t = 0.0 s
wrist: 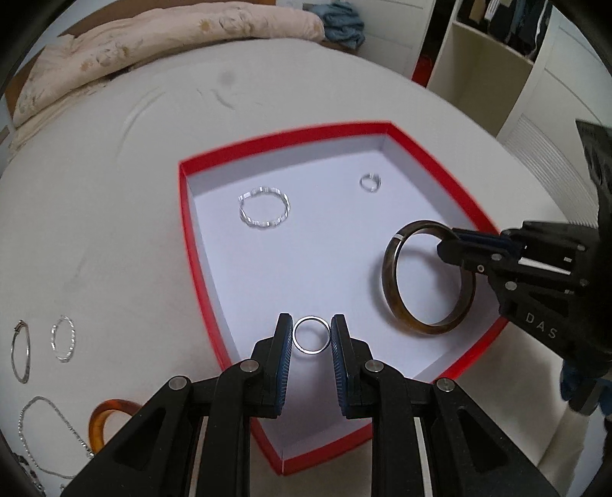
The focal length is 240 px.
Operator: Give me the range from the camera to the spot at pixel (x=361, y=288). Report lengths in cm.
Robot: About 16 cm
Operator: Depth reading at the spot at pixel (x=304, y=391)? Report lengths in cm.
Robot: About 12 cm
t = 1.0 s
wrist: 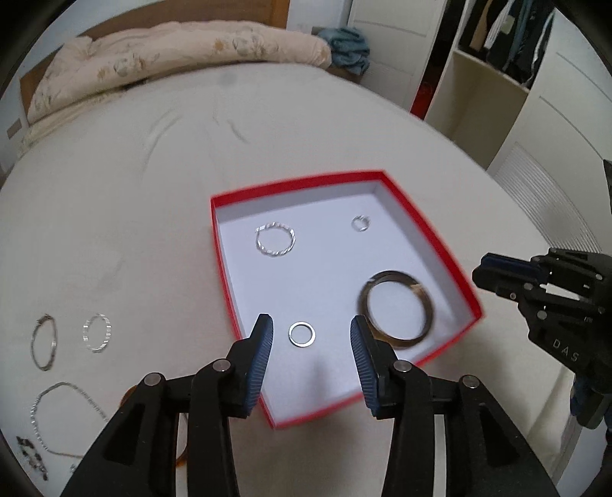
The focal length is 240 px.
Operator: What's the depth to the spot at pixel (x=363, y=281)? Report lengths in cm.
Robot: About 22 cm
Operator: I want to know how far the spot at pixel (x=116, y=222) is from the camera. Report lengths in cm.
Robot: About 23 cm
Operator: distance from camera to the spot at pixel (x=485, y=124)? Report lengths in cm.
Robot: About 108 cm
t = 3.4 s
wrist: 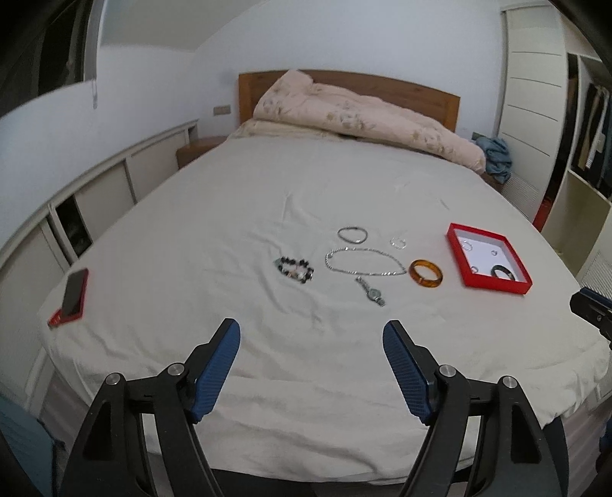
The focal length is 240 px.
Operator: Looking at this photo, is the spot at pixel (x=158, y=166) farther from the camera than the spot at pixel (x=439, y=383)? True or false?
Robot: True
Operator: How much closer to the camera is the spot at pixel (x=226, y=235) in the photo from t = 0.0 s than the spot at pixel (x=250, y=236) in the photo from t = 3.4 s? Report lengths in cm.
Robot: 37 cm
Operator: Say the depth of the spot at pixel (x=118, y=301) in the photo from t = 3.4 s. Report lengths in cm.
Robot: About 35 cm
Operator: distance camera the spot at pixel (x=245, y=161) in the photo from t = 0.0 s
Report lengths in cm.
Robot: About 18 cm
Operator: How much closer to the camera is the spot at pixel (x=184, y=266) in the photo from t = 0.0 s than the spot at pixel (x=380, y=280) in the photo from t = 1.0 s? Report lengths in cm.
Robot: 7 cm
